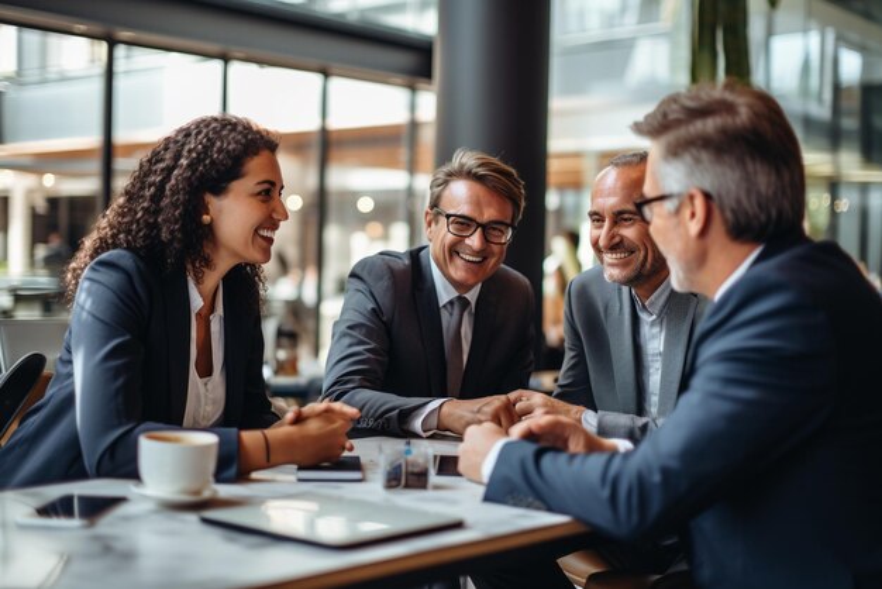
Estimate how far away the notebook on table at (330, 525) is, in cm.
153.3
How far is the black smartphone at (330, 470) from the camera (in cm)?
191.4
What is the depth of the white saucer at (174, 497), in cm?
161.3
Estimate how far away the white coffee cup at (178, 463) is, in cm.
162.3
